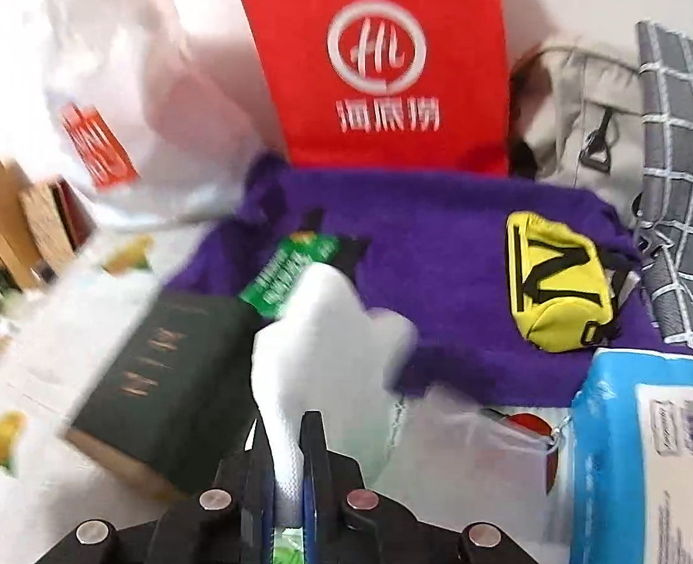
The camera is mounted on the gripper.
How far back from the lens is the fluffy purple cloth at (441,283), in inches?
From the look of it, the fluffy purple cloth at (441,283) is 11.7 inches from the camera.

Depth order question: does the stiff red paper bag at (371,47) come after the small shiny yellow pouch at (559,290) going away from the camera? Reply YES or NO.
YES

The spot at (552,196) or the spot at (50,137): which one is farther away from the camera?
Between the spot at (552,196) and the spot at (50,137), the greater distance from the camera belongs to the spot at (50,137).

